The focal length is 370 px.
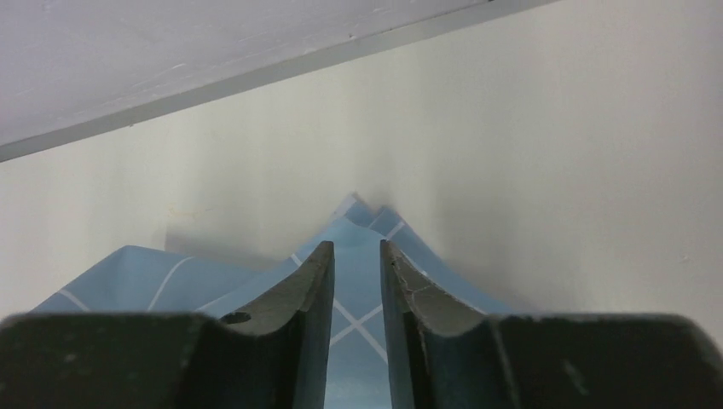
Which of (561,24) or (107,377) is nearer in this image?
(107,377)

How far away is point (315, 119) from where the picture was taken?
25.2 centimetres

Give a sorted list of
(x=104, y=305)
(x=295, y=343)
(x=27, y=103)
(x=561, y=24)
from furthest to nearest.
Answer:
1. (x=27, y=103)
2. (x=104, y=305)
3. (x=561, y=24)
4. (x=295, y=343)

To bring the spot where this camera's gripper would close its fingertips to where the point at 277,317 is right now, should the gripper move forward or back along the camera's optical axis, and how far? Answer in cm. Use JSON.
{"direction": "back", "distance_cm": 7.6}

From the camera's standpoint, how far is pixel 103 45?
0.255 m

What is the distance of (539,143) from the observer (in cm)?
18.7

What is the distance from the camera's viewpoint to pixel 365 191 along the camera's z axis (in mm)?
229

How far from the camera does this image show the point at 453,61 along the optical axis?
8.36 inches

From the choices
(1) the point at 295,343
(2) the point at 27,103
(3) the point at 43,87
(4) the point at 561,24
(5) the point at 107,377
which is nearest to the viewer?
(5) the point at 107,377

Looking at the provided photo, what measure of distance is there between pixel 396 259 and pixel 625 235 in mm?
120

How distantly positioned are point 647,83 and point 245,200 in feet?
0.808

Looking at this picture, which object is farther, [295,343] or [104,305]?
[104,305]

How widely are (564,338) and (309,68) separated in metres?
0.255

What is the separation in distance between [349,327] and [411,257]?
5.0 centimetres

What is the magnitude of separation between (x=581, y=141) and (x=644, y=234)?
0.166 ft

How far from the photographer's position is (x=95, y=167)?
0.365 m

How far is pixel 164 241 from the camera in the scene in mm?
307

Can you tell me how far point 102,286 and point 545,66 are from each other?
11.98 inches

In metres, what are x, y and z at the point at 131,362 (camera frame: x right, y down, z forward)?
(-0.020, 0.014, 0.032)

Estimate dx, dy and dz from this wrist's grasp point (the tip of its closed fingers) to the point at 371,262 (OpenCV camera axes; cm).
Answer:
(0.8, 1.5, 5.8)

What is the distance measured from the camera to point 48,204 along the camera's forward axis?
39.9 centimetres

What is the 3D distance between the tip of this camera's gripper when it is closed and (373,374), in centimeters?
8.1

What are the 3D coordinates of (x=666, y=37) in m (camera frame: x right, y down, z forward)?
(0.141, -0.077, 0.168)

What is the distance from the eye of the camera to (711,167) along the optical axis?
156 mm

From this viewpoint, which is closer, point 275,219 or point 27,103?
point 275,219

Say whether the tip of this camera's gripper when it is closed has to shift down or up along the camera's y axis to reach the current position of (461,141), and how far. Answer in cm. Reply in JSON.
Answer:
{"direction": "up", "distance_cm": 5.2}

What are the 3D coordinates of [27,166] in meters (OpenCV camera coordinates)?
(-0.390, -0.046, 0.430)
